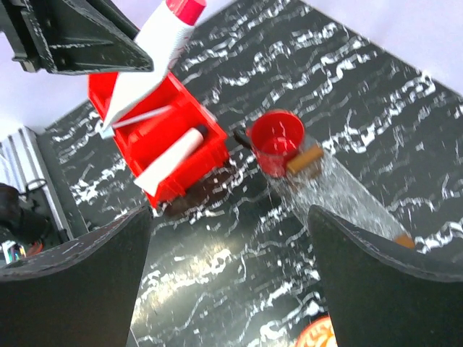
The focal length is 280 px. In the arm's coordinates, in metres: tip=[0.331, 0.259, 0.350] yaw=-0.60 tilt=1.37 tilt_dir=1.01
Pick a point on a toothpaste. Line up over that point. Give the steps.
Toothpaste: pixel (163, 37)
Going straight down, the gripper lands at: (278, 290)
Offset right in the image: about -0.057 m
Offset up in the image: about 0.158 m
Image right, in the arm's axes = (cos(yaw), sin(yaw)) = (cos(-0.60), sin(-0.60)) = (0.825, -0.565)
Image up, in the arm's axes = (-sin(yaw), cos(yaw)) = (0.565, 0.825)
Move = offset right * image right + offset up * image up = -0.057 * (0.825, -0.565) + 0.158 * (0.565, 0.825) = (0.042, 0.163) m
Target = tip + move = (0.331, 0.259) + (0.042, 0.163) = (0.373, 0.422) m
Length of the move = sqrt(0.042^2 + 0.163^2) = 0.168 m
Lined up before the move (within 0.02 m)? 0.168 >= 0.02, so no
